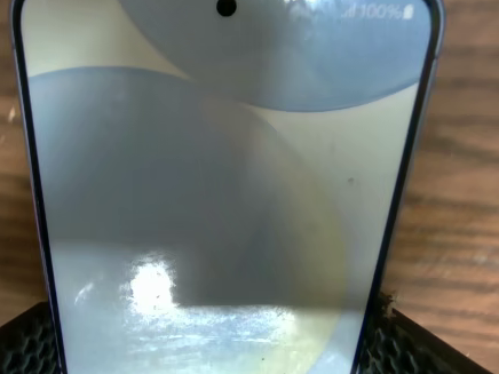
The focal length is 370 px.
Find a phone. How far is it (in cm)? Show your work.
Position in the image: (223, 98)
Edges: (33, 191), (401, 191)
Span in pixels = 401 - 33 = 368 px
Physical span: about 7.8 cm
Depth = focal length * physical span / span in pixels = 370 * 7.8 / 368 = 7.8 cm
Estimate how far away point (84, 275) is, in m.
0.09
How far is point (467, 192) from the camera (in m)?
0.08
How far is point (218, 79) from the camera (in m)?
0.07
